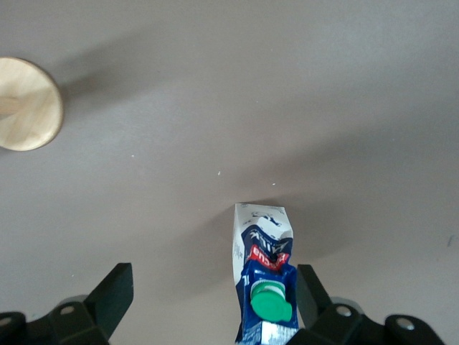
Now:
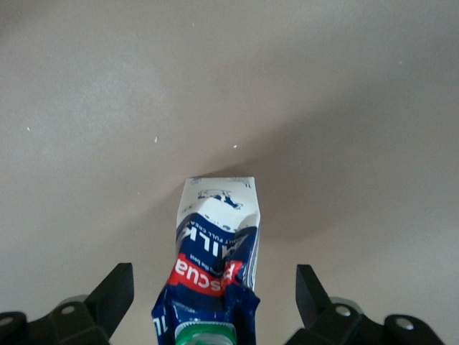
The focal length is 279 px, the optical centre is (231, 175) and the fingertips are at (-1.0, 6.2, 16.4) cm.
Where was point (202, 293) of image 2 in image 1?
[267, 268]
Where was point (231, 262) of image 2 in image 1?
[282, 254]
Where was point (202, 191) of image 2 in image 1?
[254, 212]
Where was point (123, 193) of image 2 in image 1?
[189, 208]
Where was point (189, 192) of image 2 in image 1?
[243, 212]
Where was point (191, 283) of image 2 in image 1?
[261, 261]
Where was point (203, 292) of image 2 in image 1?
[267, 267]
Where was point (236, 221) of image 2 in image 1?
[278, 233]
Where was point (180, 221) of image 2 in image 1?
[243, 228]
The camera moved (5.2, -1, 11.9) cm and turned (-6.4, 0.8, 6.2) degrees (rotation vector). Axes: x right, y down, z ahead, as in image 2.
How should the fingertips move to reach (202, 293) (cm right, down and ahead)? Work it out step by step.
Same point in image 1: (267, 268)
Lens distortion: small
With the camera's turn undone = (267, 268) rotated by (6.4, -0.8, -6.2) degrees = (270, 230)
Disparity in x = 270 - 202 = 68 px
Pixels from centre = 270 - 231 = 39 px
Depth = (focal length · move right - pixels from centre · move ahead) / disparity = (279 · 5.2 - 39 · 11.9) / 68 = (1450.8 - 464.1) / 68 = 986.7 / 68 = 14.5 cm
Right of the camera = (x - centre x) · depth / focal length = (202 - 231) · 14.5 / 279 = -1.5 cm
Down from the camera = (y - centre y) · depth / focal length = (293 - 175) · 14.5 / 279 = 6.1 cm
From the fingertips = (right, down, depth) - fingertips = (-1.5, 6.1, 14.5) - (-1.0, 6.2, 16.4) = (-0.5, -0.1, -1.9) cm
Is that point where the fingertips would close? yes
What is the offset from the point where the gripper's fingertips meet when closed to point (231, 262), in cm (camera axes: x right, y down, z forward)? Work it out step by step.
Same point in image 1: (282, 254)
Lens distortion: small
With the camera's turn undone = (282, 254) rotated by (6.4, -0.8, -6.2) degrees = (283, 216)
Disparity in x = 283 - 231 = 52 px
Pixels from centre = 283 - 231 = 52 px
Depth = (focal length · move right - pixels from centre · move ahead) / disparity = (279 · 5.2 - 52 · 11.9) / 52 = (1450.8 - 618.8) / 52 = 832 / 52 = 16.0 cm
Right of the camera = (x - centre x) · depth / focal length = (231 - 231) · 16.0 / 279 = 0.0 cm
Down from the camera = (y - centre y) · depth / focal length = (262 - 175) · 16.0 / 279 = 5.0 cm
From the fingertips = (right, down, depth) - fingertips = (0.0, 5.0, 16.0) - (-1.0, 6.2, 16.4) = (1.0, -1.2, -0.4) cm
Is that point where the fingertips would close? maybe
